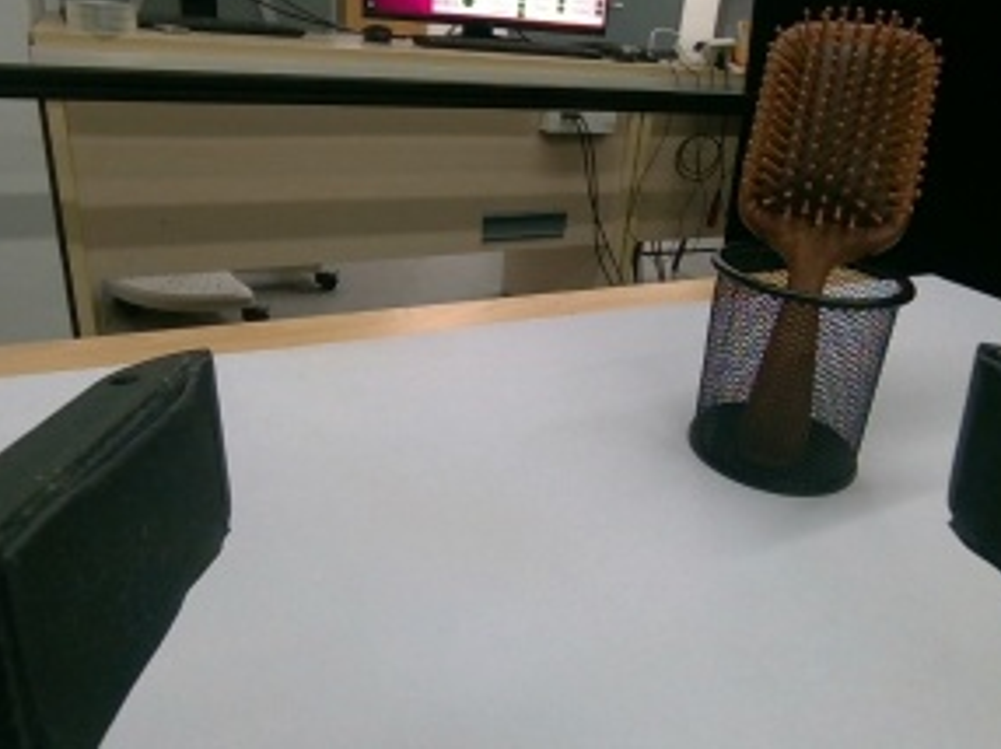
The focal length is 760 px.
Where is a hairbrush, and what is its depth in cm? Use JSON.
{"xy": [834, 155], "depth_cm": 36.3}
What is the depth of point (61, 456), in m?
0.066
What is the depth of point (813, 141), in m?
0.366
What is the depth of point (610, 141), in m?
1.688
